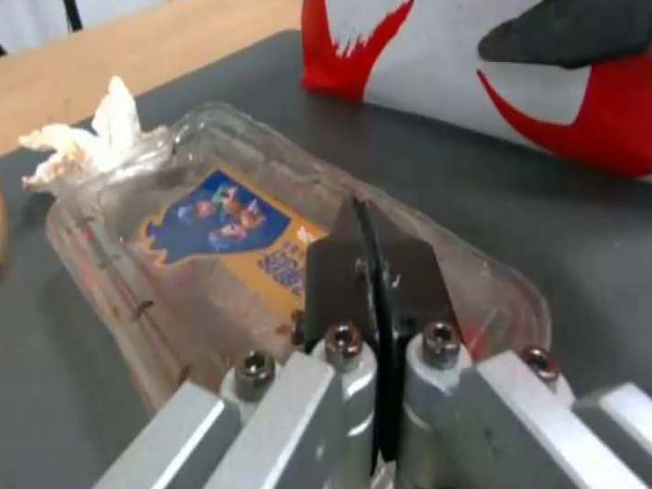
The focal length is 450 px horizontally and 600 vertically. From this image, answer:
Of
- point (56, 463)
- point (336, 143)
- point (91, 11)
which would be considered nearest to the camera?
point (56, 463)

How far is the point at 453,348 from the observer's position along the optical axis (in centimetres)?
9.5

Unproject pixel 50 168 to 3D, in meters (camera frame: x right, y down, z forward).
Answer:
(-0.156, -0.032, 0.246)

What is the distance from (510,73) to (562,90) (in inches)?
1.05

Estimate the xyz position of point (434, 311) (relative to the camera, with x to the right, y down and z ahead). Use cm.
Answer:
(2.7, 1.2, 10.9)

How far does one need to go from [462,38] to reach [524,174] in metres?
0.07

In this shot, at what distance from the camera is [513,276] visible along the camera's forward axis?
204 mm

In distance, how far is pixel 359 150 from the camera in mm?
296

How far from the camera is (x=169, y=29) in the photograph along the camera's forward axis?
53.9 cm

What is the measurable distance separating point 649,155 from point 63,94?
1.537 feet

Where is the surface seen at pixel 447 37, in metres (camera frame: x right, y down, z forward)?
(0.069, -0.088, 0.248)

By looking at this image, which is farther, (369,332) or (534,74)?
(534,74)

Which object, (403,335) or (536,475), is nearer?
(536,475)

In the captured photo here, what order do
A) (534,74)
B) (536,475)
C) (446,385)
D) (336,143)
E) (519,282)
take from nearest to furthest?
(536,475) → (446,385) → (519,282) → (534,74) → (336,143)

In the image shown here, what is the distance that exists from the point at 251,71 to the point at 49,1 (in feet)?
8.38

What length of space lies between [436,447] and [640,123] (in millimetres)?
192

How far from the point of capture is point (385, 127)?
312 millimetres

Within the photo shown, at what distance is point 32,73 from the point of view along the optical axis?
472 mm

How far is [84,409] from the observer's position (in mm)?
176

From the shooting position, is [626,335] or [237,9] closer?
[626,335]

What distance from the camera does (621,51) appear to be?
0.511ft

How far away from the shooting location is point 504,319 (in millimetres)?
187
